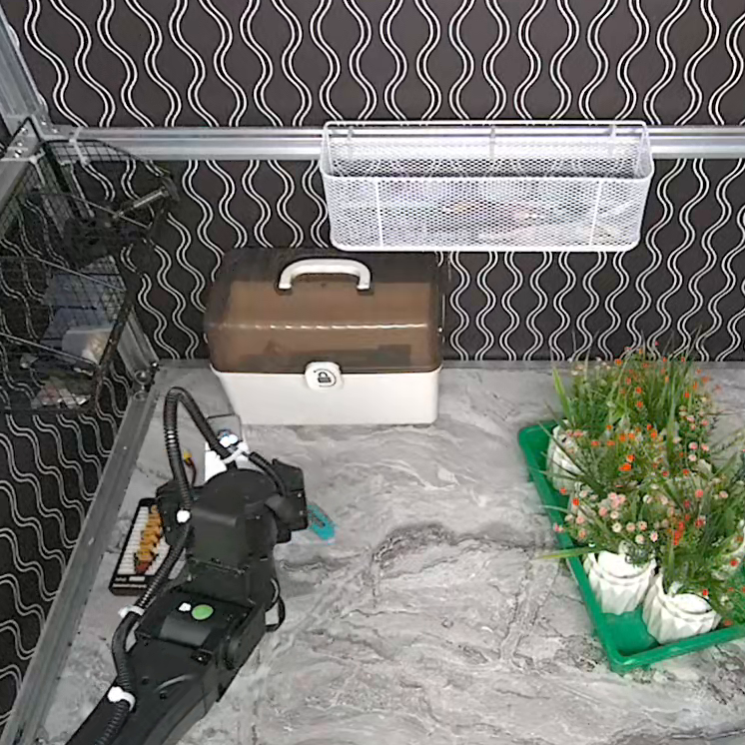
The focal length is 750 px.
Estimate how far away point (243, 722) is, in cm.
86.8
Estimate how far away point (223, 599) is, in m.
0.619
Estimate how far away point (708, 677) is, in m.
0.903
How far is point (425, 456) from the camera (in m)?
1.114
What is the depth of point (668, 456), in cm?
98.2
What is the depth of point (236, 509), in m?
0.587
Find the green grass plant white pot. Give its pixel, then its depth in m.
(592, 406), 1.005 m
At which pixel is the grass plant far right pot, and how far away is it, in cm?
(698, 580), 88.2 cm
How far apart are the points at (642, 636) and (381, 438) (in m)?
0.473
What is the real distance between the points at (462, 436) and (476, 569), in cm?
22.7
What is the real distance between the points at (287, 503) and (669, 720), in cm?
54.1
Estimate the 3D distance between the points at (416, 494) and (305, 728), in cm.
35.0
